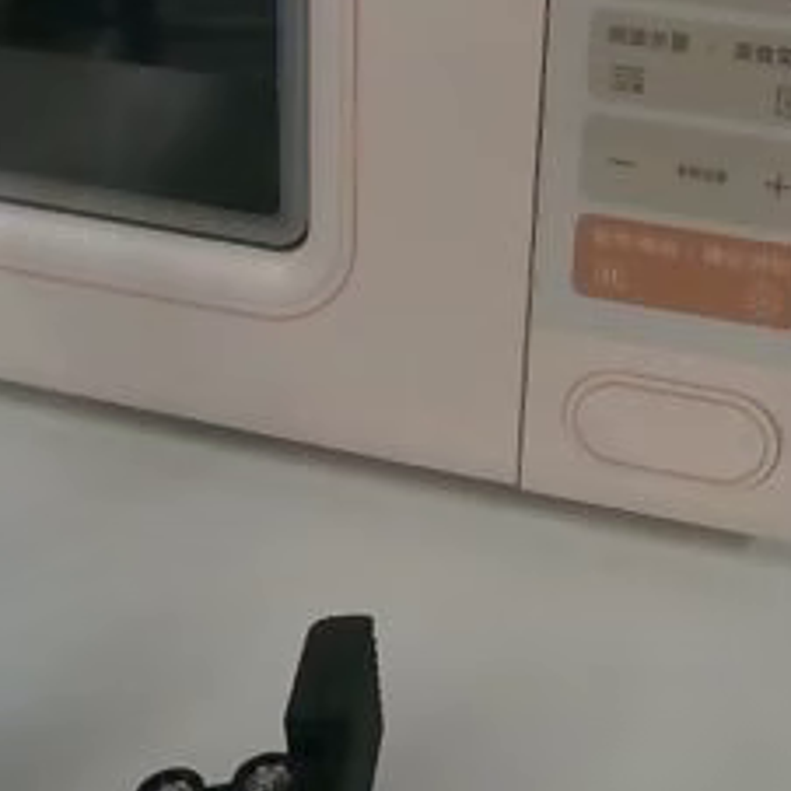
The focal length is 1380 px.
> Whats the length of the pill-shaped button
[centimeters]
5.5
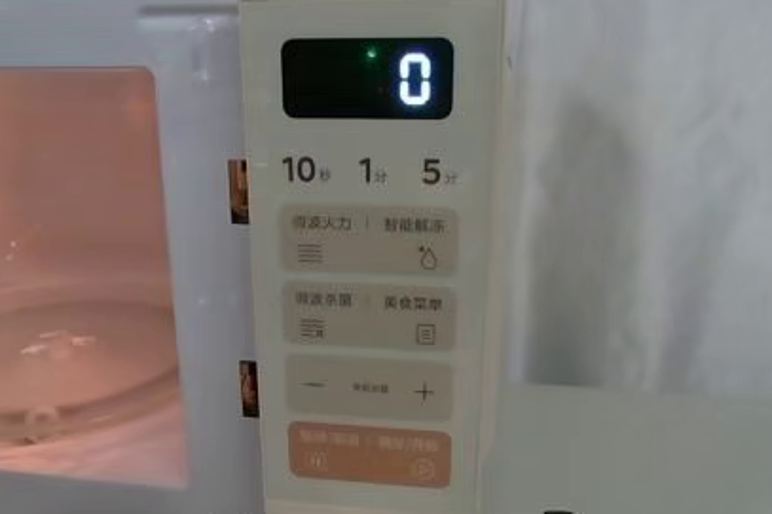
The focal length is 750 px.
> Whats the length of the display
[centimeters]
5.2
